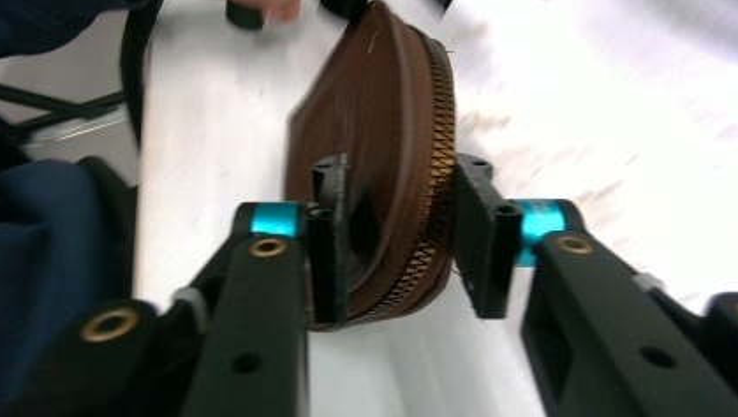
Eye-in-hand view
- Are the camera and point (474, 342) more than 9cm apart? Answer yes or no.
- yes
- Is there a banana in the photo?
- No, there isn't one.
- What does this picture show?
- A black two-jawed gripper is holding a brown zipped pouch over a white surface.
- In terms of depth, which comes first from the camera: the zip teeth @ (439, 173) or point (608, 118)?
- the zip teeth @ (439, 173)
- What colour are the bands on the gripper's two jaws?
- The bands are turquoise blue.
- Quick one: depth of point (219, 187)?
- approx. 20cm
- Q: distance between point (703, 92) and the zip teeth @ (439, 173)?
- approx. 16cm
